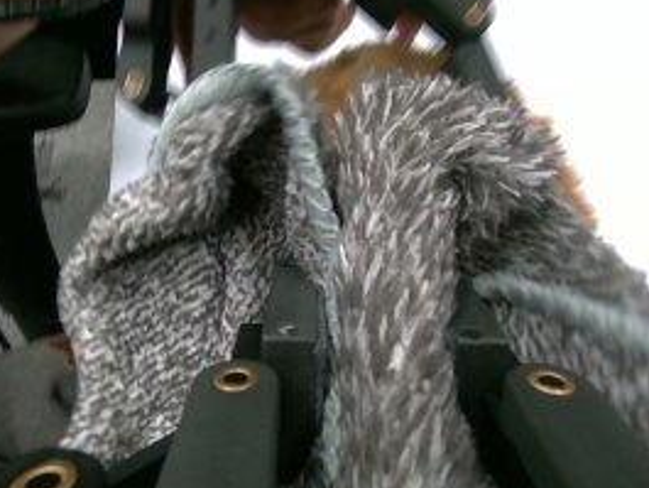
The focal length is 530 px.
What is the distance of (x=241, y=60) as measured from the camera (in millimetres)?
378

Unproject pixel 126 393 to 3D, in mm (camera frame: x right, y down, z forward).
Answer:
(-36, 27, 96)

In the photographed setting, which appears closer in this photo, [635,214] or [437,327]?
[437,327]

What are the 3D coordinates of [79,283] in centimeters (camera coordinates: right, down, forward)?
(-4.8, 0.8, 10.3)

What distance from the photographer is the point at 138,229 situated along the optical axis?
0.10 m

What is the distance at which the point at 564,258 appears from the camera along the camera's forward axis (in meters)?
0.10

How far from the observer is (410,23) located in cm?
16.7

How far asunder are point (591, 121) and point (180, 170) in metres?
0.28

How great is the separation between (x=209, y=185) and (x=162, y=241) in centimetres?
1.8

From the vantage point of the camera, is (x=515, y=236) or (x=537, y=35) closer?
(x=515, y=236)

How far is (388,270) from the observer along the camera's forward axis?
0.08 metres

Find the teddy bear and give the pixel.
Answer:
(353, 72)

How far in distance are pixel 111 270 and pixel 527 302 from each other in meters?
0.08

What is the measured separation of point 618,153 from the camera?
11.53 inches

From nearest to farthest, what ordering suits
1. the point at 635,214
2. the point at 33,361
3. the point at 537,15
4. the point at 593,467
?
the point at 593,467
the point at 635,214
the point at 33,361
the point at 537,15

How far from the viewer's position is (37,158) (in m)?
1.39

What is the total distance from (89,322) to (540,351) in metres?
0.08

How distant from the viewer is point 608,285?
9.3 cm
